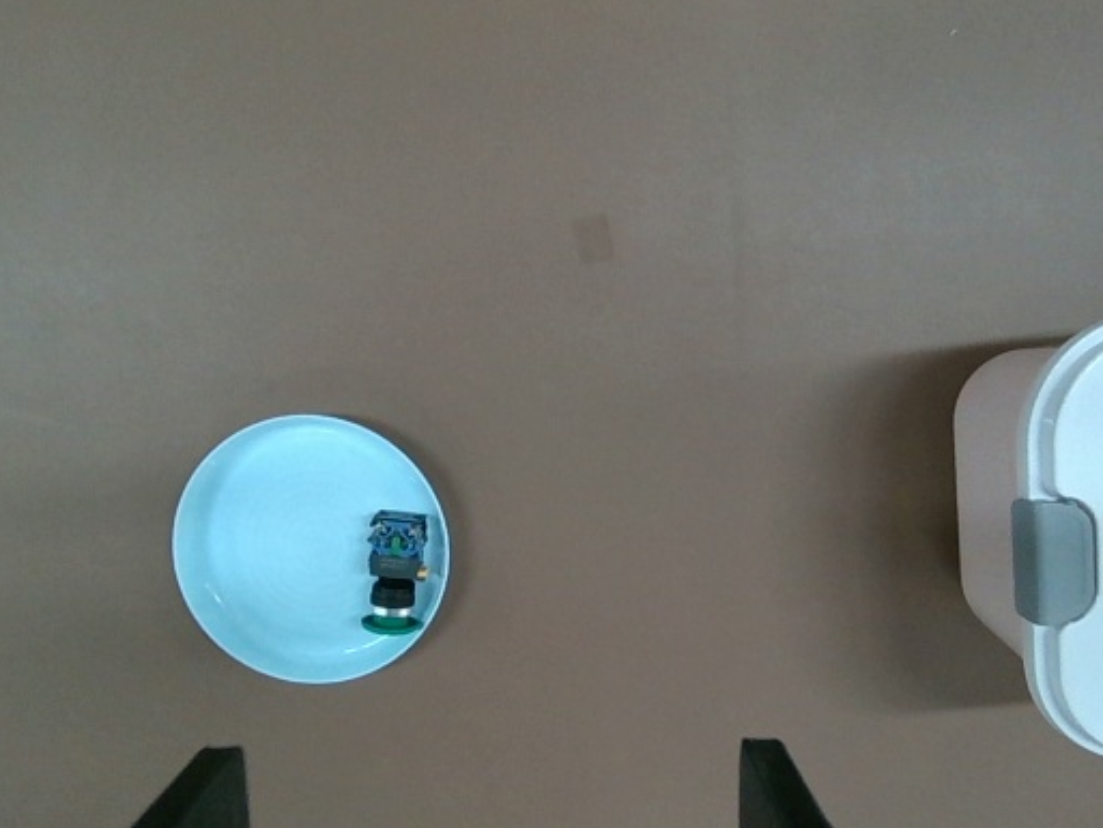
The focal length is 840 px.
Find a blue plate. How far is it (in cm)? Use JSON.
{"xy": [254, 564], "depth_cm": 56.7}
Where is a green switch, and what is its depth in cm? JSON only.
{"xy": [398, 568], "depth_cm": 54.1}
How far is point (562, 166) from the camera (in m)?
0.535
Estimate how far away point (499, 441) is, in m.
0.560
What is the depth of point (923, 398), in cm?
55.5
